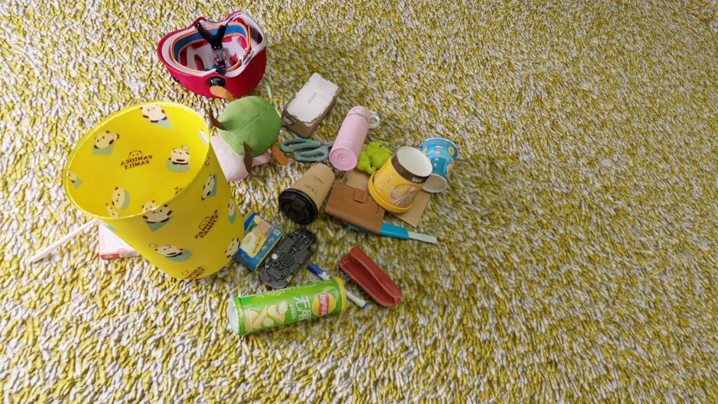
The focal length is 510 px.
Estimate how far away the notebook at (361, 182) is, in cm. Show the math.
Edges: (346, 172), (420, 221)
Real size across the view ≈ 21.3 cm
Apparent size = √((420 − 346)² + (221 − 172)²) = 89 px
Distance from the camera = focal length × real size ÷ apparent size = 510 × 21.3 ÷ 89 = 122.1 cm
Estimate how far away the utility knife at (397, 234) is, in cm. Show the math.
Edges: (347, 224), (436, 239)
Real size across the view ≈ 20.5 cm
Apparent size = √((436 − 347)² + (239 − 224)²) = 90 px
Distance from the camera = focal length × real size ÷ apparent size = 510 × 20.5 ÷ 90 = 116.2 cm
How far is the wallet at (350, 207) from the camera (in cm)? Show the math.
Edges: (328, 196), (383, 217)
Real size across the view ≈ 13.1 cm
Apparent size = √((383 − 328)² + (217 − 196)²) = 59 px
Distance from the camera = focal length × real size ÷ apparent size = 510 × 13.1 ÷ 59 = 113.2 cm
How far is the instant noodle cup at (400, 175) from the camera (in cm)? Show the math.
Edges: (426, 156), (378, 204)
Real size across the view ≈ 15.4 cm
Apparent size = √((426 − 378)² + (204 − 156)²) = 68 px
Distance from the camera = focal length × real size ÷ apparent size = 510 × 15.4 ÷ 68 = 115.5 cm
